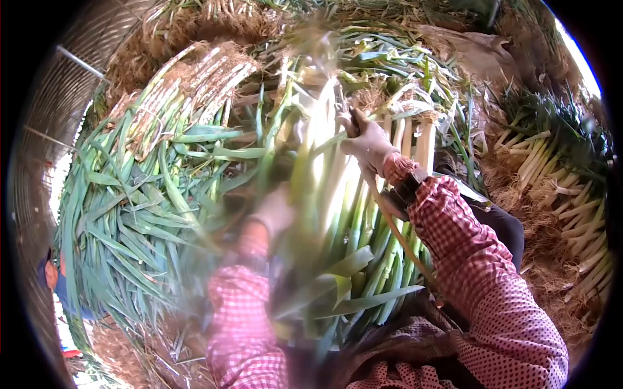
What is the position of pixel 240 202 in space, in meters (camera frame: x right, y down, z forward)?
(-0.228, -0.014, 0.558)

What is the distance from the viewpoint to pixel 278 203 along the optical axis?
37.2 cm

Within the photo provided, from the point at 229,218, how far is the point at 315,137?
0.343 metres

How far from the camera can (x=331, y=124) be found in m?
0.493

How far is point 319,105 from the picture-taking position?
1.569 ft

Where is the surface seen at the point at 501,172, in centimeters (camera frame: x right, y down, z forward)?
(72.1, -13.4, 52.7)

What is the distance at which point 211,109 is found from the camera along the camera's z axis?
0.493 m

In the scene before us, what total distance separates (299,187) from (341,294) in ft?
0.738

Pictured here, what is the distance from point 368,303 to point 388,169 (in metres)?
0.246

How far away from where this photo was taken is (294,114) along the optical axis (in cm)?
55.9

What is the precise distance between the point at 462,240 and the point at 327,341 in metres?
0.341

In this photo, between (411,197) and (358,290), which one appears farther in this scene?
(358,290)

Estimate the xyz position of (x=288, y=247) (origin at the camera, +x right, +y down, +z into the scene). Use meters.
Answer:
(-0.057, 0.079, 0.380)

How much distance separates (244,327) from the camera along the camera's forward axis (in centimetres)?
22.8

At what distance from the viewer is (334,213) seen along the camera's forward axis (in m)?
0.423

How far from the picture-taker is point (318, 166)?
1.475 ft

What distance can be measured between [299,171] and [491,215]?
1.535 feet

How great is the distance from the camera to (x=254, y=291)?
26.5cm

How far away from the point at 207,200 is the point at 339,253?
408 mm

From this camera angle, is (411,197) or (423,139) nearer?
(411,197)
